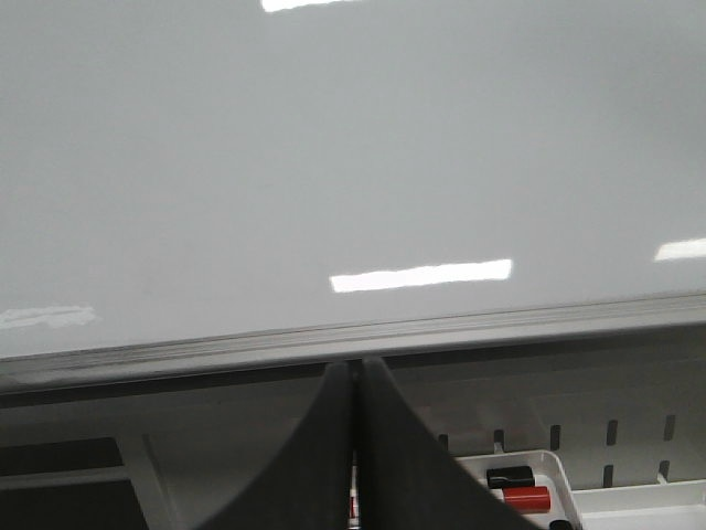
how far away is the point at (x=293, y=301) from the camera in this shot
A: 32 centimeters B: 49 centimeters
A
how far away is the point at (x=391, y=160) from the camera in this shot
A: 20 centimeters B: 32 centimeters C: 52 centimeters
B
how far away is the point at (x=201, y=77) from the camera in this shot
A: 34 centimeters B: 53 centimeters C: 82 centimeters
A
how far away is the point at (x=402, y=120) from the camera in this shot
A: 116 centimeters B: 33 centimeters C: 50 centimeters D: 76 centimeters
B
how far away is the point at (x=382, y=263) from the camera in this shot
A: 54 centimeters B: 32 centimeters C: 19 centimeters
B
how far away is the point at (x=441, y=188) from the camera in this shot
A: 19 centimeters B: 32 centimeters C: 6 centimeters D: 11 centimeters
B
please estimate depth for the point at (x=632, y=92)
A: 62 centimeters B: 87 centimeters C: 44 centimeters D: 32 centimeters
D
